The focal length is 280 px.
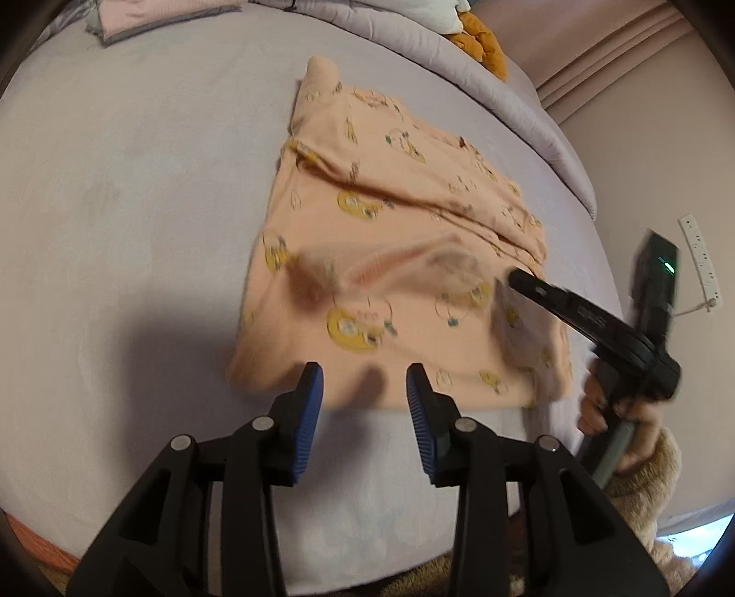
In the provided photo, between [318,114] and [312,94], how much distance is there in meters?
0.032

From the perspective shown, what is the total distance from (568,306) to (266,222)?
0.680 feet

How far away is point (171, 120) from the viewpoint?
14.9 cm

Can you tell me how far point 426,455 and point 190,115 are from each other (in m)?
0.270

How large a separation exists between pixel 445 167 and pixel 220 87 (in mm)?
259

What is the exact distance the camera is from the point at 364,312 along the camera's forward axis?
6.98 inches

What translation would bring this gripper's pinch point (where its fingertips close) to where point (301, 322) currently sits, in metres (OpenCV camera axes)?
(-0.037, -0.022, 0.024)

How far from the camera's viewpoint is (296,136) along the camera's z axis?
0.189m

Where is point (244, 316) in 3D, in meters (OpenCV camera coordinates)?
(-0.066, 0.008, 0.139)

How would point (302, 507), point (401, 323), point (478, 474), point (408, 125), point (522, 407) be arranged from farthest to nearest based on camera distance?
point (408, 125)
point (522, 407)
point (401, 323)
point (302, 507)
point (478, 474)

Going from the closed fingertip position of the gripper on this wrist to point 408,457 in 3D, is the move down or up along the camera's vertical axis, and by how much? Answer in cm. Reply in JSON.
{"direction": "down", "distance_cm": 6.7}

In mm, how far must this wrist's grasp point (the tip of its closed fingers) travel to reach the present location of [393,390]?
46

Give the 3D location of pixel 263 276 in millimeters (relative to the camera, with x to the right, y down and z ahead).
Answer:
(-59, -13, 151)

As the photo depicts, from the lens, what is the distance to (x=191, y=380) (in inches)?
4.64

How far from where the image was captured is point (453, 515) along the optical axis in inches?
6.35

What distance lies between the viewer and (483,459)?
6.0 centimetres

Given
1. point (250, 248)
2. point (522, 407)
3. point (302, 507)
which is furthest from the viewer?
point (522, 407)

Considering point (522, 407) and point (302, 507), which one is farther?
point (522, 407)

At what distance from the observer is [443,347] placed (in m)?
0.200

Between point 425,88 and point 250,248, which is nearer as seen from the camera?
point 250,248

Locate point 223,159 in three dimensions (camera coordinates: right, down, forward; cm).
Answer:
(-10.4, -10.1, 16.4)

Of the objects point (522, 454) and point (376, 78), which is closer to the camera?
point (522, 454)

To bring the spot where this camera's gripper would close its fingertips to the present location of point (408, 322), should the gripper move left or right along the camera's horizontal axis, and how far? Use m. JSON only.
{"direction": "right", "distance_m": 0.027}

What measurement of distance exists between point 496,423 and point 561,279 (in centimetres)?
30.1

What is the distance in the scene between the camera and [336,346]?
160 mm

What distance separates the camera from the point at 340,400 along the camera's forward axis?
15.0 cm

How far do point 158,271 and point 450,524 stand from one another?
26.1cm
